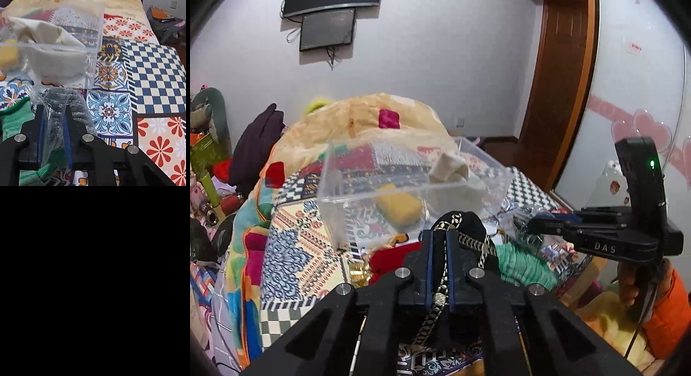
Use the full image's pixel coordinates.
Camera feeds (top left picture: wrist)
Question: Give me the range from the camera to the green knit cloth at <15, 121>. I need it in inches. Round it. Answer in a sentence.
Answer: That's 6in.

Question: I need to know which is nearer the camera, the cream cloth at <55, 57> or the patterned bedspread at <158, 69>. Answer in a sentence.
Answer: The closer one is the cream cloth.

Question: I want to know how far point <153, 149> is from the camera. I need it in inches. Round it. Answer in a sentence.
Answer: It's roughly 6in from the lens.

